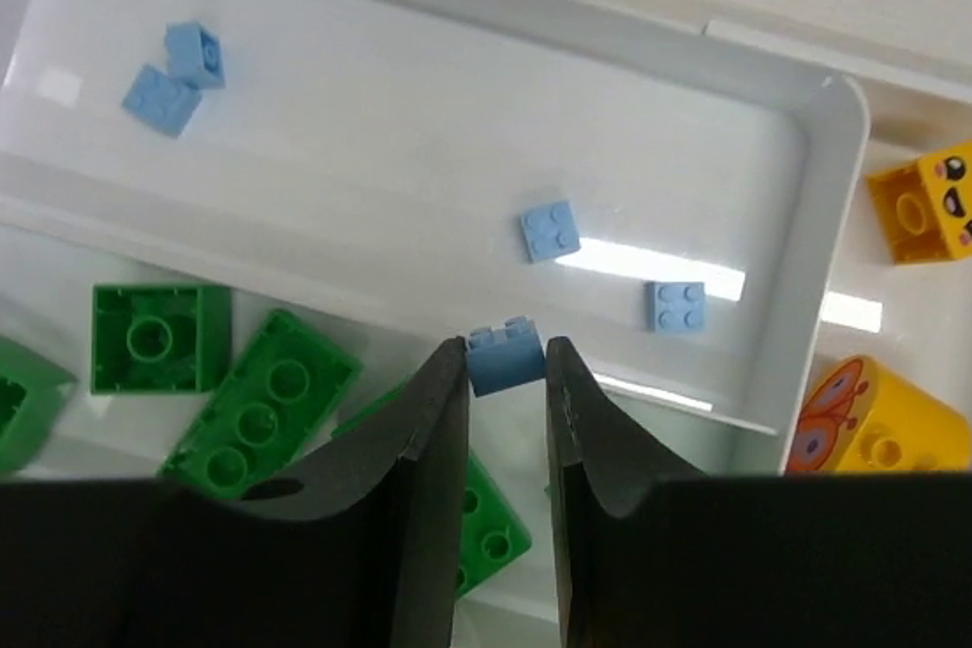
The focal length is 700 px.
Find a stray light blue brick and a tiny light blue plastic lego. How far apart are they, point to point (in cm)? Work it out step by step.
Stray light blue brick: pixel (552, 236), depth: about 21.5 cm
Tiny light blue plastic lego: pixel (677, 303), depth: about 21.5 cm
Gap across the image: about 4.4 cm
Depth gap = 21.5 - 21.5 = 0.0 cm
Straight-line distance = sqrt(gap across the image^2 + depth gap^2) = sqrt(4.4^2 + 0.0^2) = 4.4 cm
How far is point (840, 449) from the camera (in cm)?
19.1
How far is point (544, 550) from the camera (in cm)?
22.0
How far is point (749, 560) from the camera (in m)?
0.03
